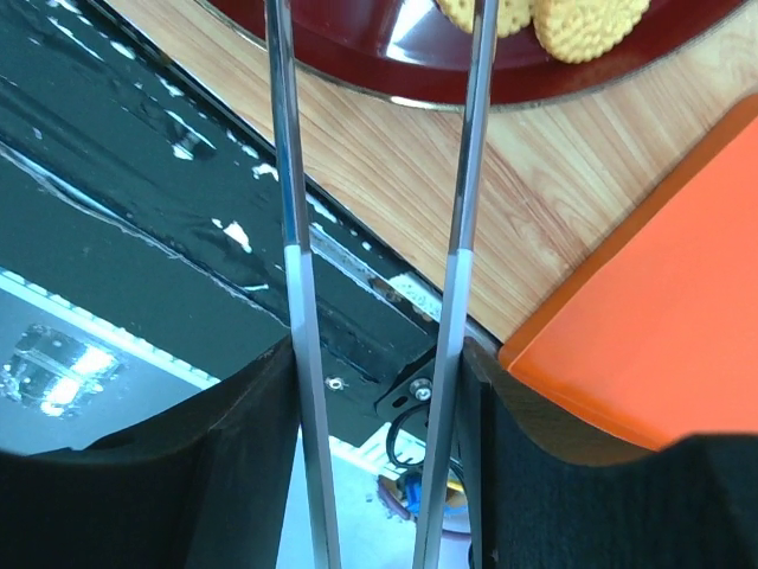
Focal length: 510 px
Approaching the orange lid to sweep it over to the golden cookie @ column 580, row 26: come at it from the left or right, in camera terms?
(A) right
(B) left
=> A
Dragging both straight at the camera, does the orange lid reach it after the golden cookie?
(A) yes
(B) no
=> A
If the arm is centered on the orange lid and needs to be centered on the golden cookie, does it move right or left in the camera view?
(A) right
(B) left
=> B
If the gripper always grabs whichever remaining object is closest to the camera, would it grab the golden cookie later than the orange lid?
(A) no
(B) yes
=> A
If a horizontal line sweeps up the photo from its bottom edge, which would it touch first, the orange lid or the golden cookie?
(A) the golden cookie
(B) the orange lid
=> B
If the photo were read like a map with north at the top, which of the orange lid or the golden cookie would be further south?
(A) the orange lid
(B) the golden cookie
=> A
